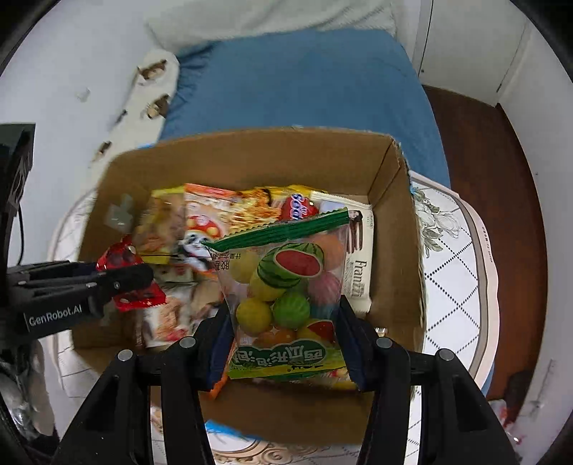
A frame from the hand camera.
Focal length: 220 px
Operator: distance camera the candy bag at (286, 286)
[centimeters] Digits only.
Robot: 9.4
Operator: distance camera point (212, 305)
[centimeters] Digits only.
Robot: 24.5
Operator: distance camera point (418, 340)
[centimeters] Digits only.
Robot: 12.3
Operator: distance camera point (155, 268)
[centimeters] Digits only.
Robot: 22.9
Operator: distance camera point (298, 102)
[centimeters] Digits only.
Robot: 69.8
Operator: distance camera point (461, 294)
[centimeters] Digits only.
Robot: 20.7
